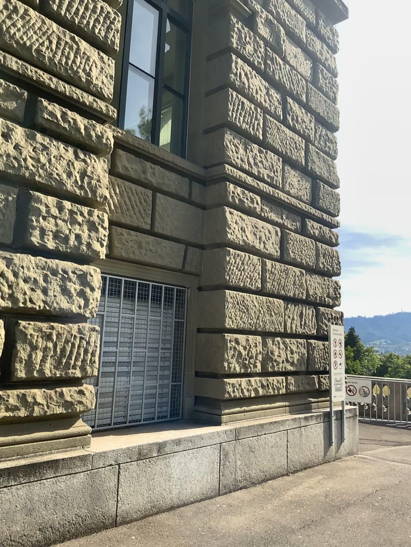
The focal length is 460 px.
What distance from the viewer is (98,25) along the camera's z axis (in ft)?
14.0

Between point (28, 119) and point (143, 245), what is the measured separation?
1.79m

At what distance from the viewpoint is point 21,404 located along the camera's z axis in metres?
3.39

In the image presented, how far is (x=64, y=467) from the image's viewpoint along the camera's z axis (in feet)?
11.3

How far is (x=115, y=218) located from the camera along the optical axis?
455cm

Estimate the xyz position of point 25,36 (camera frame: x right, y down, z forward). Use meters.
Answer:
(-1.43, -1.84, 3.65)

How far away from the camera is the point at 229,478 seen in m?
4.75

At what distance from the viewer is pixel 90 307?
12.7ft

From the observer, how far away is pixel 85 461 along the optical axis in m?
3.57

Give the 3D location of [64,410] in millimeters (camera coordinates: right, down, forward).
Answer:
(-1107, 1126, 3611)

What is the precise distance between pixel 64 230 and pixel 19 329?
2.86 feet

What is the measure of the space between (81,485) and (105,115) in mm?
3187

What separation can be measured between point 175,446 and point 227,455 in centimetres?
73

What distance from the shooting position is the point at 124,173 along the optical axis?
4719 mm

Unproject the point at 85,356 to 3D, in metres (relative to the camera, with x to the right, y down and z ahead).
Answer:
(-0.99, 0.74, 3.80)

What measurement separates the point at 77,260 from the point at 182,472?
2.21 metres

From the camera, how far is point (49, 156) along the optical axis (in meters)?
3.74
